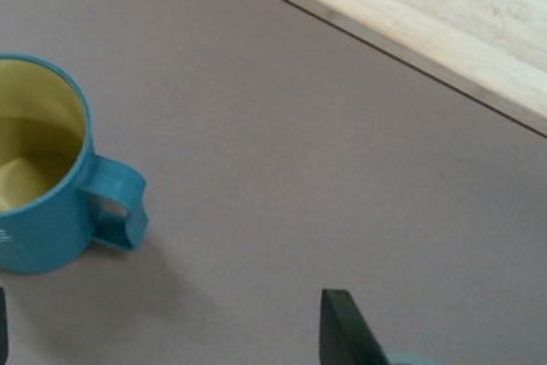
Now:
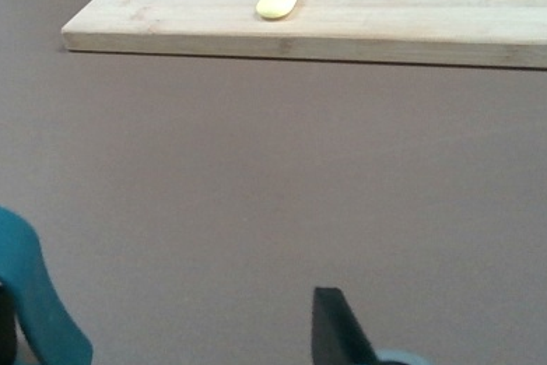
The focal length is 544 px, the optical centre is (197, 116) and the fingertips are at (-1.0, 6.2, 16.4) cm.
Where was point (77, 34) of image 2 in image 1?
out of view
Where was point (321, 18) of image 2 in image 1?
[367, 2]
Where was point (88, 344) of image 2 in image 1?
[146, 218]
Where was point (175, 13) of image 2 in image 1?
out of view
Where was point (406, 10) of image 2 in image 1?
[432, 22]
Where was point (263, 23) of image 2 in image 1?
out of view
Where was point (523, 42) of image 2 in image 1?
[492, 90]
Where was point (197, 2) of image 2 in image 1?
out of view
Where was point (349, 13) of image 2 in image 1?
[390, 5]
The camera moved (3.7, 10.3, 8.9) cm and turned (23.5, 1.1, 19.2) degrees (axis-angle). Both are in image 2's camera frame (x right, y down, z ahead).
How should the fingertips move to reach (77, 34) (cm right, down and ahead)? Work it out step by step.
Same point in image 1: out of view, so can't triangulate
Depth by eye ≈ 36.3 cm
Right of the camera = (x - centre x) × depth / focal length = (77 - 197) × 36.3 / 544 = -8.0 cm
Down from the camera = (y - centre y) × depth / focal length = (34 - 116) × 36.3 / 544 = -5.5 cm
From the fingertips = (right, down, depth) - fingertips = (-8.0, -5.5, 36.3) - (-1.0, 6.2, 16.4) = (-7.0, -11.7, 19.9) cm
Between the fingers? no
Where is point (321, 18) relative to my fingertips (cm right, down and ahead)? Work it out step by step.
Same point in image 1: (367, 2)
Lens distortion: small
Without the rotation = (367, 2) rotated by (-23.5, -1.1, -19.2) degrees = (344, 177)
Disparity in y = 177 - 18 = 159 px
Pixels from centre = 177 - 116 = 61 px
Depth = (focal length × move down - pixels from centre × move ahead) / disparity = (544 × 10.3 - 61 × 8.9) / 159 = (5603.2 - 542.9) / 159 = 5060.3 / 159 = 31.8 cm
Right of the camera = (x - centre x) × depth / focal length = (321 - 197) × 31.8 / 544 = 7.2 cm
Down from the camera = (y - centre y) × depth / focal length = (18 - 116) × 31.8 / 544 = -5.7 cm
From the fingertips = (right, down, depth) - fingertips = (7.2, -5.7, 31.8) - (-1.0, 6.2, 16.4) = (8.2, -11.9, 15.4) cm
Between the fingers? no
